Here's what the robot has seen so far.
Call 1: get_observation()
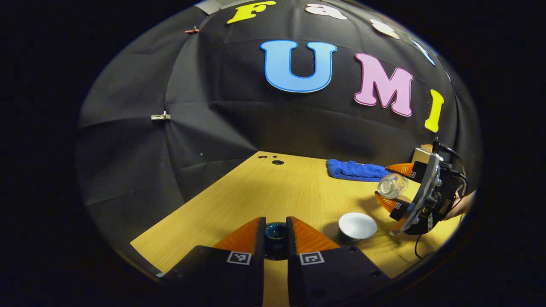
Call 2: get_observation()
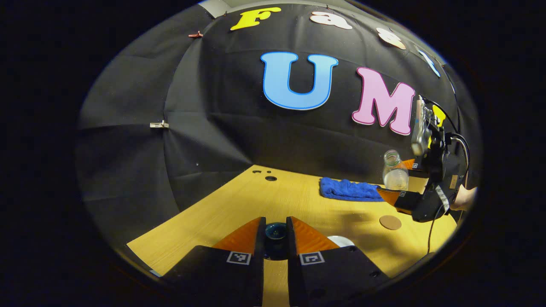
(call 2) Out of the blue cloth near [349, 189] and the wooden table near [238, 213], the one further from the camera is the blue cloth.
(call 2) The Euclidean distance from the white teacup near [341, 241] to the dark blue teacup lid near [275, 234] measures 20.5 cm.
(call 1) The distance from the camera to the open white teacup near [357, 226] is 18.7 cm.
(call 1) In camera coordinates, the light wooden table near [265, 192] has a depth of 37.5 cm.
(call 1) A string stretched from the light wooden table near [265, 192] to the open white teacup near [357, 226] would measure 26.1 cm.
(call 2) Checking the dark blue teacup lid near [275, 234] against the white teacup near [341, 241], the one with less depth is the dark blue teacup lid.
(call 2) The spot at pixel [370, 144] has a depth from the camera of 51.2 cm.
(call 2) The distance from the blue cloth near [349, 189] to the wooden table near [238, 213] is 45.2 cm.
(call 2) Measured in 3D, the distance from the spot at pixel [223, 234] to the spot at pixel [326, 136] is 55.7 cm.
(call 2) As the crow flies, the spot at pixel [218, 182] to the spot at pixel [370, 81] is 97.9 cm.
